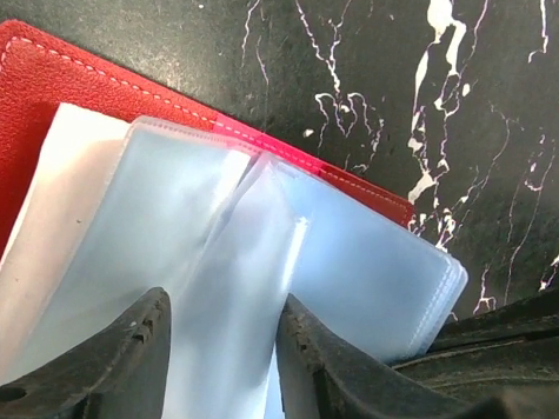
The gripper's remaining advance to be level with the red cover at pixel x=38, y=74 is 2.4 cm.
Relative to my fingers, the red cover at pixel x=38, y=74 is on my left.
